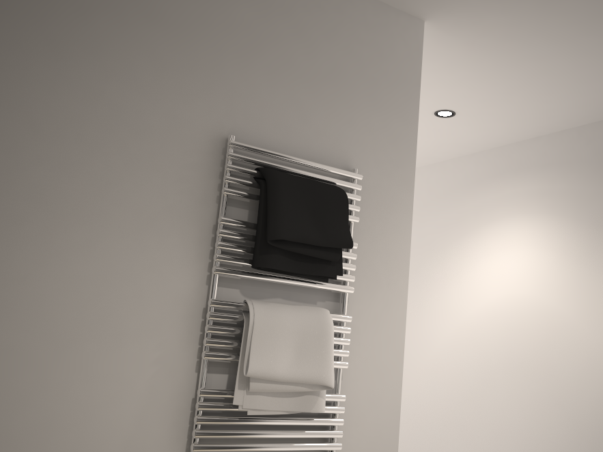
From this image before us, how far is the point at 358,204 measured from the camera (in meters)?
1.97

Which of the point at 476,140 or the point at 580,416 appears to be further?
the point at 476,140

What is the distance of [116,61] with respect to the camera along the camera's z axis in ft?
5.22

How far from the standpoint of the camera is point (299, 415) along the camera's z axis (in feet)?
5.85

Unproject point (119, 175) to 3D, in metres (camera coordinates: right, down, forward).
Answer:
(-0.47, -0.13, 1.57)

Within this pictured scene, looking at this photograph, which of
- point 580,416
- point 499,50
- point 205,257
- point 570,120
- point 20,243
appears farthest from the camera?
point 570,120

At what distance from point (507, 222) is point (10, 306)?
2.70 m

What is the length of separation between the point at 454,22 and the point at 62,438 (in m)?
1.85

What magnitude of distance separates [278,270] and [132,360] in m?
0.46

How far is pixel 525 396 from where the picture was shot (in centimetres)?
311

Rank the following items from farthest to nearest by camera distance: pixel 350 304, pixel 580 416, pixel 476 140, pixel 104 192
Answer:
pixel 476 140
pixel 580 416
pixel 350 304
pixel 104 192

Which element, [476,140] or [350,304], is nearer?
[350,304]

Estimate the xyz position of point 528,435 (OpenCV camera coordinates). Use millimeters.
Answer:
(1129, 1040, 3052)

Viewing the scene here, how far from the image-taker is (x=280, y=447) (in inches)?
66.5

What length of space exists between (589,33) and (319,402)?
1.63 meters

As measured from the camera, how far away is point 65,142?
150 centimetres

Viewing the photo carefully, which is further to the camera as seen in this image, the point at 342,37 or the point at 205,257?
the point at 342,37

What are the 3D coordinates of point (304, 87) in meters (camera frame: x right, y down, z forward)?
(0.01, -0.44, 1.91)

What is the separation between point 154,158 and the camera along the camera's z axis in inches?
63.9

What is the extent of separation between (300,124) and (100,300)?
0.80 m

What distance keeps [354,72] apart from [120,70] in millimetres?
788

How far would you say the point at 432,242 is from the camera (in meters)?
3.86

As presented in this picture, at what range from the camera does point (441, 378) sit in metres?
3.60
